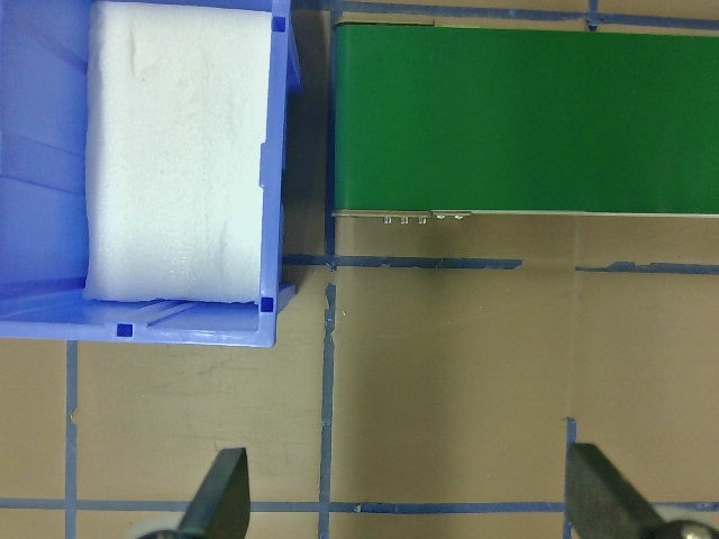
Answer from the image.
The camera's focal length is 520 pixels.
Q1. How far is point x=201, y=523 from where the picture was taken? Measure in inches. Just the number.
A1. 4.3

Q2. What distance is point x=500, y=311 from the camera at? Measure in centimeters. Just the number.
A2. 50.1

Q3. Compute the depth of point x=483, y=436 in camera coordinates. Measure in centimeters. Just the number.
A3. 50.5

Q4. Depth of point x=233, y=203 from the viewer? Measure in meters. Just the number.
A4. 0.452

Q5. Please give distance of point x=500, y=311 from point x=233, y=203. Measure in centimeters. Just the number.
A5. 26.8

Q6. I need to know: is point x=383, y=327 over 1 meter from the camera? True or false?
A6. False.

